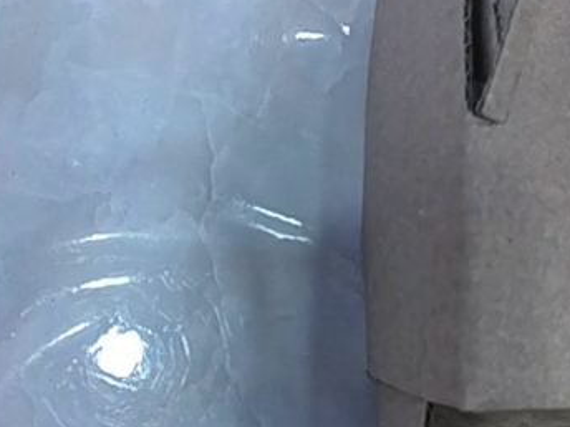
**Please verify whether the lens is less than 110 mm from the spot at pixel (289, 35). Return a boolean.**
false

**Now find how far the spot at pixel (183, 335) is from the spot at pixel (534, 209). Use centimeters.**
7.9

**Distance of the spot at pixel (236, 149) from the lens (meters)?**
0.129

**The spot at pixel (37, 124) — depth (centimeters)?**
12.7

